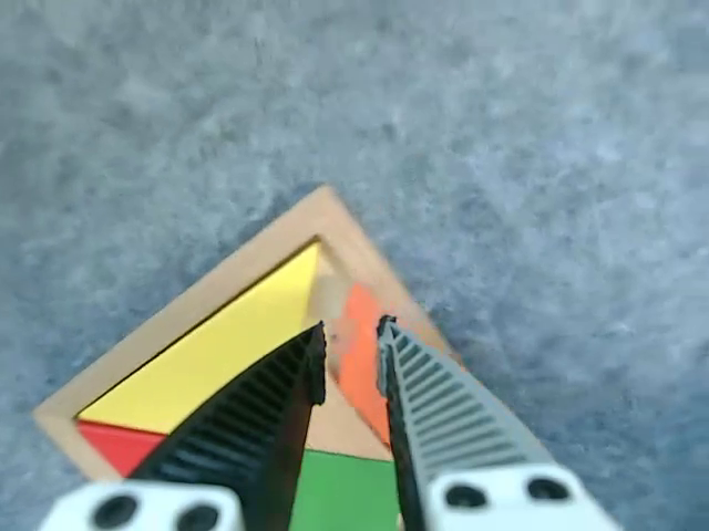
**Estimate the camera's range to point [584, 239]. (in centimetres) Just the number.**
14.4

**Estimate the camera's range to point [221, 344]. (in centimetres) Just the number.**
15.0

**Estimate the camera's range to point [174, 438]. (in centimetres) Just the number.**
8.8

**Estimate the camera's range to the bare wood strip at [329, 290]. (in centimetres) Just the number.**
14.8

**Estimate the camera's range to point [688, 28]. (in centimetres) Just the number.**
13.0

**Estimate the camera's range to point [90, 266]. (in centimetres) Just the number.**
15.5

